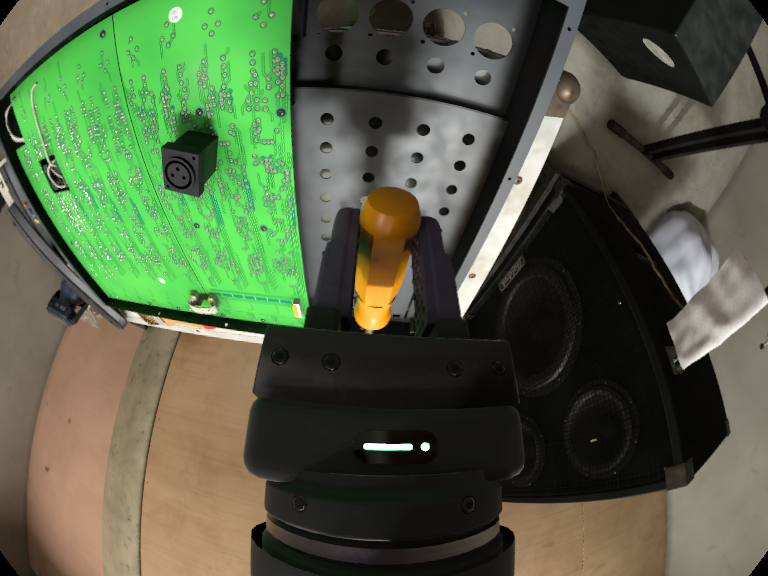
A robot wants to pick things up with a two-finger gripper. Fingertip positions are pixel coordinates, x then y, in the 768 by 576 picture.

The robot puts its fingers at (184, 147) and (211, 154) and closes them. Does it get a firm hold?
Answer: No

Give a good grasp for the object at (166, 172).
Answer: [[192, 97], [202, 203]]

